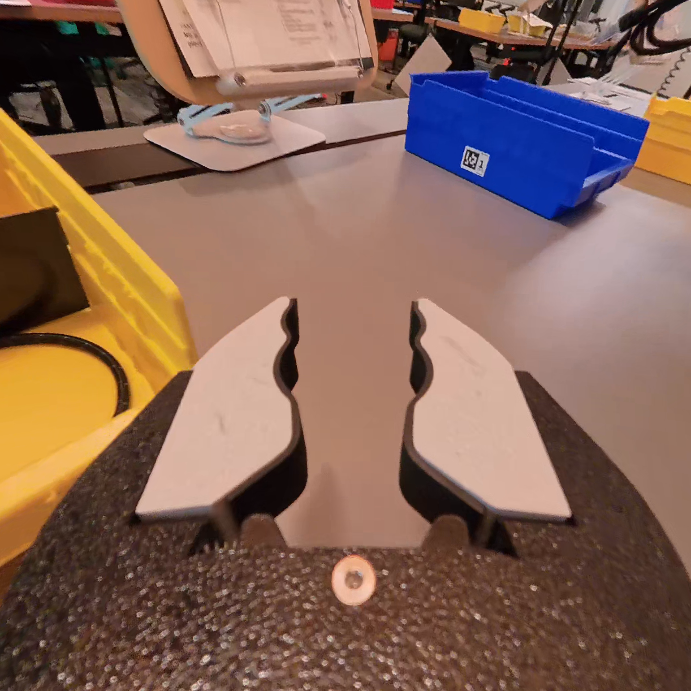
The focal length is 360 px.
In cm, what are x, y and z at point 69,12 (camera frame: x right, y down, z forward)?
(-85.3, -103.2, 110.6)

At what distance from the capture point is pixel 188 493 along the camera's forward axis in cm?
6.5

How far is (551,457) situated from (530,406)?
1.3cm

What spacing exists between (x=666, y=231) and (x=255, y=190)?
55.5 cm

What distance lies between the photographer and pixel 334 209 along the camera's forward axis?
41.6 centimetres

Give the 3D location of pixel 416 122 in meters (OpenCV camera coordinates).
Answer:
(0.108, -0.341, 0.534)

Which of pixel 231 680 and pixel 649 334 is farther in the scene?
pixel 649 334

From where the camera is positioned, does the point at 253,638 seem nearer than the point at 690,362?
Yes

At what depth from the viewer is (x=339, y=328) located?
284 mm

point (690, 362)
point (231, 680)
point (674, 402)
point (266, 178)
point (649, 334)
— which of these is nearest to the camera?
point (231, 680)

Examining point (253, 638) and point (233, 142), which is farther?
point (233, 142)

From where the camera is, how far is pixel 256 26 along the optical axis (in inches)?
14.45

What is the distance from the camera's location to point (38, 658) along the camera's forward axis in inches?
1.89

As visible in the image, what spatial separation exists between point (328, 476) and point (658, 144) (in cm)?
86.7

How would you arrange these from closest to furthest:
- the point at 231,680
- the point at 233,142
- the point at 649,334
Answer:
the point at 231,680
the point at 649,334
the point at 233,142

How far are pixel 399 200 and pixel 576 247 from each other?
22.2cm

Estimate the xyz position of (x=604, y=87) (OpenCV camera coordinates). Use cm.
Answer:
(101.1, -101.1, 134.1)

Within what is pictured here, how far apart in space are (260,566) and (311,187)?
45.8 cm

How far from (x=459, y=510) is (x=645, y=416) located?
275 millimetres

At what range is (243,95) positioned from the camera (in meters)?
0.376

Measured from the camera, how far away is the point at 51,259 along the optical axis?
0.749ft

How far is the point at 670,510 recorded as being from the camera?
21.1 centimetres

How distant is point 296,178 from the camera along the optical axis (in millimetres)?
460
